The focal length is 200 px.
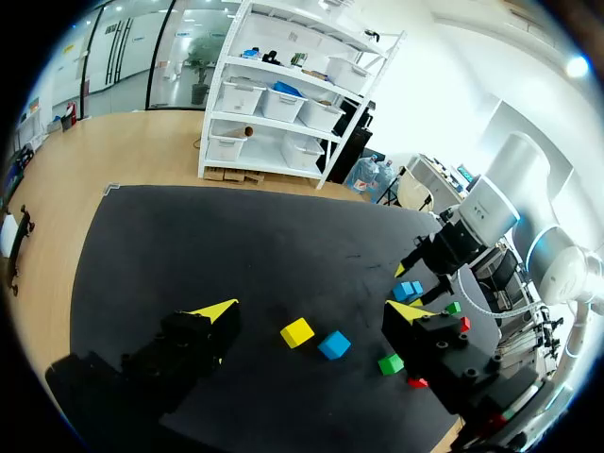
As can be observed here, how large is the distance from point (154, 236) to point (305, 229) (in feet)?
0.961

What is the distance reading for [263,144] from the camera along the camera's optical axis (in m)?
1.740

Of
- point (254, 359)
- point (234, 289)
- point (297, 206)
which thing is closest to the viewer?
point (254, 359)

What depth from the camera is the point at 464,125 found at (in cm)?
207.2

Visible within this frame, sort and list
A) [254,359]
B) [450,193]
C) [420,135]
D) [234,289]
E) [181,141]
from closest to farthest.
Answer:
[254,359], [234,289], [181,141], [420,135], [450,193]

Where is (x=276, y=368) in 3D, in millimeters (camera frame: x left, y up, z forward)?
(45, -182, 214)

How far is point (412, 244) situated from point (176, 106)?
3.344 metres

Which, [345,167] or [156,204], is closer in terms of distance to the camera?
[156,204]

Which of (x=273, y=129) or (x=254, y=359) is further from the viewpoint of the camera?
(x=273, y=129)

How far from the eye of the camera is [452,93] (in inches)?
66.75

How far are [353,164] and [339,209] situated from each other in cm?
165.8

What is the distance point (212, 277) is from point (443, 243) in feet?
1.208

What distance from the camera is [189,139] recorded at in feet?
5.418

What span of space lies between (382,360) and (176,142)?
2.254 m

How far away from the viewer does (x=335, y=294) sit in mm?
332

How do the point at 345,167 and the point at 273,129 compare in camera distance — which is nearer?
the point at 273,129

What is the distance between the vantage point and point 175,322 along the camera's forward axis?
6.0 cm

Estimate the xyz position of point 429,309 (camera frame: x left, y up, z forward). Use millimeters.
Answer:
(-293, -193, 400)

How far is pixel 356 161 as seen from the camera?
6.489ft

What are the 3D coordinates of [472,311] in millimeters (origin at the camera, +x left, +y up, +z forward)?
(-548, -276, 467)

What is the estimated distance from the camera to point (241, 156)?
1.494 meters

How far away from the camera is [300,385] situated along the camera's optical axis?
207 millimetres

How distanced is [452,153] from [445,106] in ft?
2.926
